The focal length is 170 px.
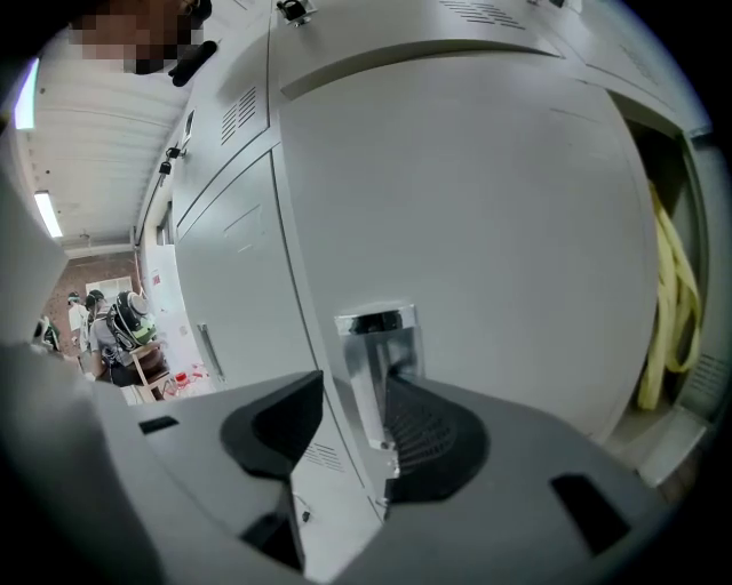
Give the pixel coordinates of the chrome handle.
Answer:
(372, 355)

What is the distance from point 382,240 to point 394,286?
27 mm

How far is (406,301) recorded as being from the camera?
0.10 m

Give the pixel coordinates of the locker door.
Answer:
[480, 195]

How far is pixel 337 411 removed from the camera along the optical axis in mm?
146

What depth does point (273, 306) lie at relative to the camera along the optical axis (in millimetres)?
146

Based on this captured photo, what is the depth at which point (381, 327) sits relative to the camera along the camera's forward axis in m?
0.10

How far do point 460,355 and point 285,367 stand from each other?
0.506 ft

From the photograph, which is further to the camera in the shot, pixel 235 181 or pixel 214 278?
pixel 214 278

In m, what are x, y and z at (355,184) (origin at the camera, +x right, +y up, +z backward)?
(-0.003, 0.065, -0.095)

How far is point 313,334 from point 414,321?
0.08m

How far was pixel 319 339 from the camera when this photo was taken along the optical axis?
0.14 meters

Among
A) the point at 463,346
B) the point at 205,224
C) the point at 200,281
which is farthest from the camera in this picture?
the point at 200,281

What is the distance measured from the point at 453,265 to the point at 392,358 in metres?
0.07

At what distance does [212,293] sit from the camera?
18.6 centimetres

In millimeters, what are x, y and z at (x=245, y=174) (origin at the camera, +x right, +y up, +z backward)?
(-113, 117, -133)

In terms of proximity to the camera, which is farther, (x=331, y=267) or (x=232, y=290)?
(x=232, y=290)

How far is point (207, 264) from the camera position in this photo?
0.588 ft

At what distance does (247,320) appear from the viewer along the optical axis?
165 millimetres
